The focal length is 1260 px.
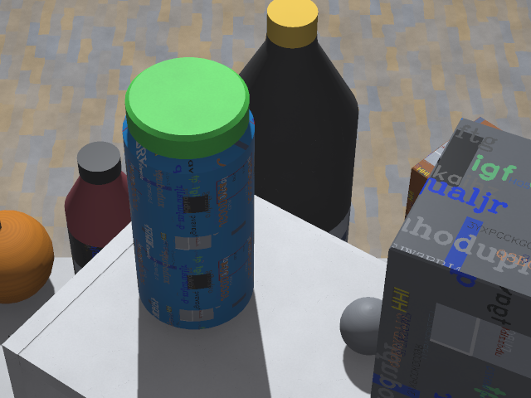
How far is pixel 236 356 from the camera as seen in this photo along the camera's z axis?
0.65 meters

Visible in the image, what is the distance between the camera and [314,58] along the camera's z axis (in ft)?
2.46

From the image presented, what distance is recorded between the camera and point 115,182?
87.9 centimetres

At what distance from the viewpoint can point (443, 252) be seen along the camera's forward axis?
1.403 feet

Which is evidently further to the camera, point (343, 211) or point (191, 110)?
point (343, 211)

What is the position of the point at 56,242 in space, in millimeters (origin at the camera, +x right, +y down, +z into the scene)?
(-308, 64, 1847)

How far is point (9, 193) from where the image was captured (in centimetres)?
191.3

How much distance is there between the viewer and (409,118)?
2038 mm

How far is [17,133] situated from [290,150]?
1.31 metres

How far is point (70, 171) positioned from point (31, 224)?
39.41 inches

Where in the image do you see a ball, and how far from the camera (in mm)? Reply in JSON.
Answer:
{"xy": [362, 325], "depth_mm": 628}

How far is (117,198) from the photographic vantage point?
882 mm

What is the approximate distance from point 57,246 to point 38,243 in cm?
90.2

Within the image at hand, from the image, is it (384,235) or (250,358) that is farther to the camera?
(384,235)

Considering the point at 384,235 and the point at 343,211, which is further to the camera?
the point at 384,235

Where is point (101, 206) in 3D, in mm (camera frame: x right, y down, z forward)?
(-115, 6, 880)

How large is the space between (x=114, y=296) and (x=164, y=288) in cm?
5.1

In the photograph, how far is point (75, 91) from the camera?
2.07 metres
